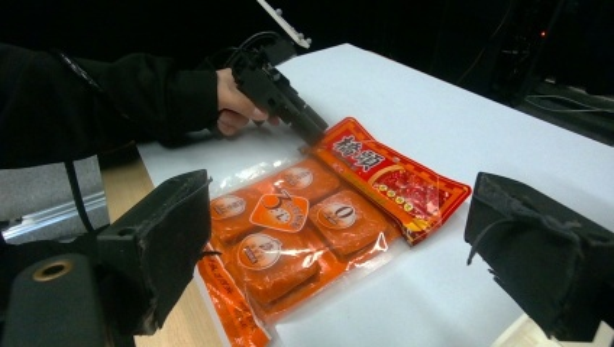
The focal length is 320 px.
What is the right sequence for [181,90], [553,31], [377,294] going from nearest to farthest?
[377,294]
[181,90]
[553,31]

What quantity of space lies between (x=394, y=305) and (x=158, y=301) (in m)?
0.219

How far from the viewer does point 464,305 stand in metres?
0.243

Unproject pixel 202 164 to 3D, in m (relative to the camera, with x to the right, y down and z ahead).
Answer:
(-0.129, -0.013, 0.392)

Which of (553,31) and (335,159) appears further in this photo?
(553,31)

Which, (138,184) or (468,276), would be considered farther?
(138,184)

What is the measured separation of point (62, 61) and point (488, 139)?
51.6cm

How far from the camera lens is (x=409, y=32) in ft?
4.931

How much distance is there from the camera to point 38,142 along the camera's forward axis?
0.338 m

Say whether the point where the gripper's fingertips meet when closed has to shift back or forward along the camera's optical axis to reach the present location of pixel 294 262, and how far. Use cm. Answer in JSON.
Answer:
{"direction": "forward", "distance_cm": 15.4}

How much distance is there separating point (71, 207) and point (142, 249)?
1472 mm

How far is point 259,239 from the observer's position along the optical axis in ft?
0.944

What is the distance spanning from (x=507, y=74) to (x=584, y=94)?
545mm

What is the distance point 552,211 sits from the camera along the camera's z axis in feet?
0.228

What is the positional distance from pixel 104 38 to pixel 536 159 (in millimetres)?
1105

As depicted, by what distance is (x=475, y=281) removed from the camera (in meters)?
0.259

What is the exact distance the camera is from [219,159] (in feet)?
1.305

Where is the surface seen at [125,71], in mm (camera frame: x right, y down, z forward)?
(-201, -115, 348)

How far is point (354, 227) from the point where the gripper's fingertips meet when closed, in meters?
0.188

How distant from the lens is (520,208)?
7.3cm

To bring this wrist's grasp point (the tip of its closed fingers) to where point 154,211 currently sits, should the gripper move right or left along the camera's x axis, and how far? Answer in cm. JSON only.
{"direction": "left", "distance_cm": 4.3}

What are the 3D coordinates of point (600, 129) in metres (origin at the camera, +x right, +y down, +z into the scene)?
(1.420, -0.216, 1.504)

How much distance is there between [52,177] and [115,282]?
1.692 m

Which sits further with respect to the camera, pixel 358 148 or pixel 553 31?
pixel 553 31

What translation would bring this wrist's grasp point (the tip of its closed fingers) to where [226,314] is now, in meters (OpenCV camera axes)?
(-0.069, 0.098, 0.125)

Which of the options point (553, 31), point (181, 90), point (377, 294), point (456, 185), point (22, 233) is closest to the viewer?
point (377, 294)

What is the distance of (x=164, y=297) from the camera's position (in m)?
0.070
